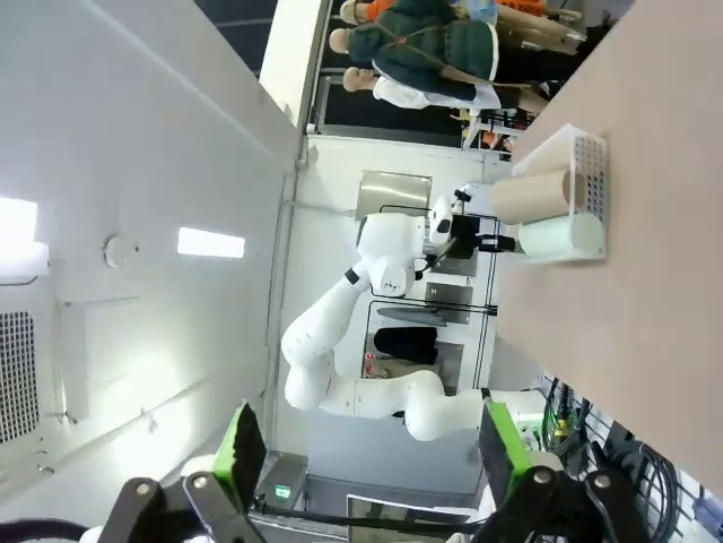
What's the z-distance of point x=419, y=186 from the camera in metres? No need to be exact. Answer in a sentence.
Relative to the camera, point x=419, y=186 sits at a depth of 4.2 m.
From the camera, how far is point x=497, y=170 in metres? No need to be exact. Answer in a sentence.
Along the camera's viewing axis, point x=497, y=170 is 4.2 m out.
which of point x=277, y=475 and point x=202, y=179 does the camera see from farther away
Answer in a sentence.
Looking at point x=277, y=475 and point x=202, y=179, the one further back is point x=277, y=475.
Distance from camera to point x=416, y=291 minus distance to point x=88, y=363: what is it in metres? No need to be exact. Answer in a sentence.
The range offset of point x=416, y=291 beyond point x=88, y=363 is 2.7 m.
